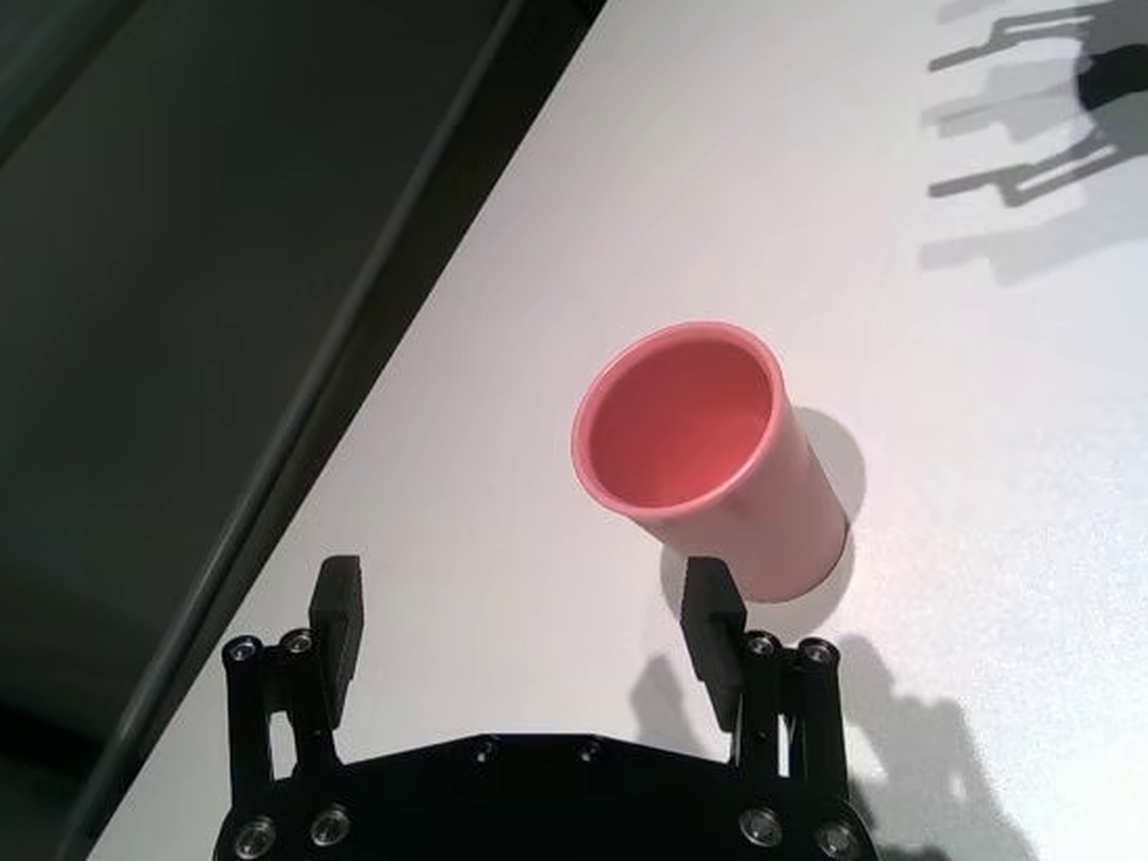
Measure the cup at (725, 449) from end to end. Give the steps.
Real size: about 9.5 cm
Edges: (602, 371), (845, 527)
Apparent size = sqrt((845 - 602)^2 + (527 - 371)^2) = 289 px
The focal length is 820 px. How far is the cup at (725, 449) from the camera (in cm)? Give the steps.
Distance = focal length * real size / apparent size = 820 * 9.5 / 289 = 27.0 cm
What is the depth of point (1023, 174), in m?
0.317
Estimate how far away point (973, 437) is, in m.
0.268
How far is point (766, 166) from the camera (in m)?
0.411
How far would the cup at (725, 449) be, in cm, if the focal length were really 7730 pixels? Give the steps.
Distance = focal length * real size / apparent size = 7730 * 9.5 / 289 = 254.1 cm
